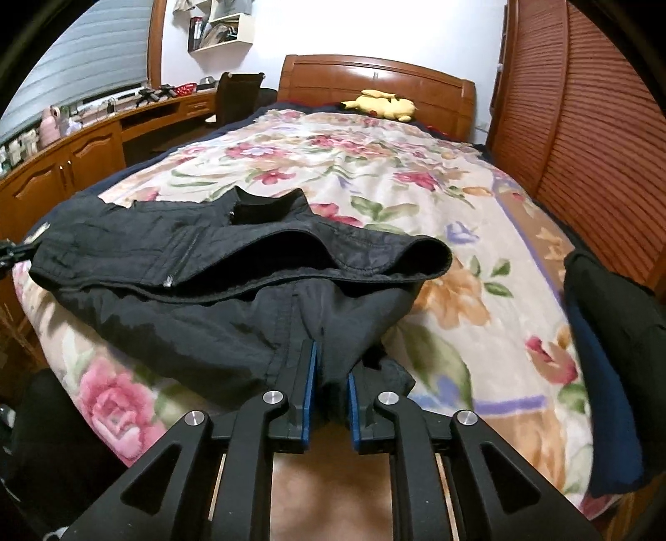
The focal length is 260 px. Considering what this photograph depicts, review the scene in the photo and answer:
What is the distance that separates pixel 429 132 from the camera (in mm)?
1360

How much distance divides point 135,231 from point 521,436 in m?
0.474

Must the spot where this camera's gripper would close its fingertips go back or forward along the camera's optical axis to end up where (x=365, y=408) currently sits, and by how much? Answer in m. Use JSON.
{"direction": "back", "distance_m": 0.054}

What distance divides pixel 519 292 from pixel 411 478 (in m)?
0.410

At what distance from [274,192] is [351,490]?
532 millimetres

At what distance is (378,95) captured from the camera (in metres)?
1.340

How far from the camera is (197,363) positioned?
14.6 cm

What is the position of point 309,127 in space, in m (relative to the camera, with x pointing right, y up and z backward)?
(-0.110, 0.796, -1.151)

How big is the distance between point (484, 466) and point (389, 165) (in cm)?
81.6

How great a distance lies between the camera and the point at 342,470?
0.160 m

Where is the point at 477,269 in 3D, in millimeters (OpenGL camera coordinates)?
(242, 21, -380)

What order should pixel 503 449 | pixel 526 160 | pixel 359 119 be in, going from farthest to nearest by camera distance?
pixel 359 119 → pixel 526 160 → pixel 503 449

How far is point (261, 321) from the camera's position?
0.168 meters

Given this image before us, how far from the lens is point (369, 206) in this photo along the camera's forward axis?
50.5 cm

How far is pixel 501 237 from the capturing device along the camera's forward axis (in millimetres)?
450

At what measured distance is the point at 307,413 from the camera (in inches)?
2.80

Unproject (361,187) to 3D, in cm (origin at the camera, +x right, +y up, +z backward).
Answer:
(7.1, 22.4, -57.7)

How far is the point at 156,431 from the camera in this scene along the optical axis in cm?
15.2

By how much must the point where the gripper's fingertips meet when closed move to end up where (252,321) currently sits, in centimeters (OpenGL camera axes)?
(-5.5, 1.0, -4.0)

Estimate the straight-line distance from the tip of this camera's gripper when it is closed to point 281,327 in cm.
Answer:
4.7

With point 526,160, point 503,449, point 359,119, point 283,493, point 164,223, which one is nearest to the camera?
point 503,449

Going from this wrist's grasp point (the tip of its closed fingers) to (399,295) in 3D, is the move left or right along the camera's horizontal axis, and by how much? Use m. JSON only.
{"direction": "right", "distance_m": 0.045}

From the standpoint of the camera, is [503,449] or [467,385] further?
[467,385]

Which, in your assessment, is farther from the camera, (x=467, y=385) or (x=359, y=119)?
(x=359, y=119)

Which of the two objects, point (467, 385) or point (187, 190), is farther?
point (187, 190)

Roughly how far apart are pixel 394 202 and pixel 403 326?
1.108 ft

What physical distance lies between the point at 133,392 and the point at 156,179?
664 mm
